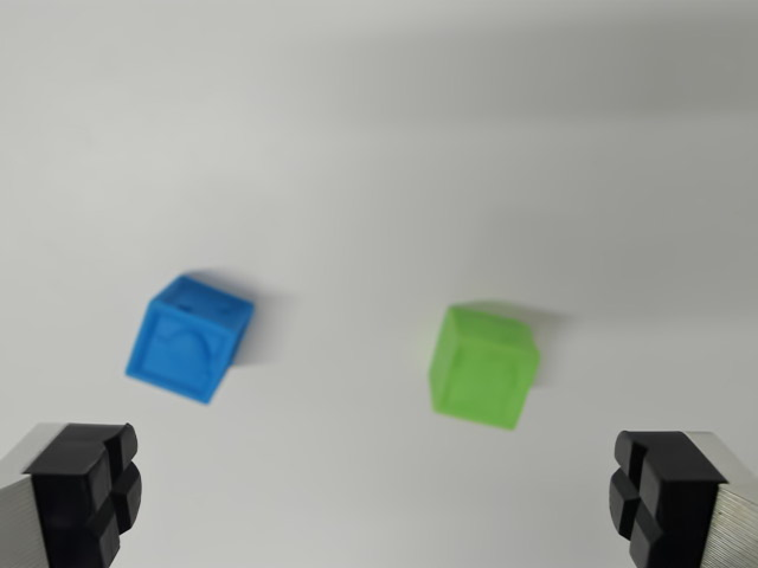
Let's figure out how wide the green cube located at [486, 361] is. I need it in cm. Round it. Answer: 7
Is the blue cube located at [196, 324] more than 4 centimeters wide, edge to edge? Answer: yep
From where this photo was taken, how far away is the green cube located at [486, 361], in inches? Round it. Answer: 15
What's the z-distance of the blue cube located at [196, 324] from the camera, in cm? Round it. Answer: 36
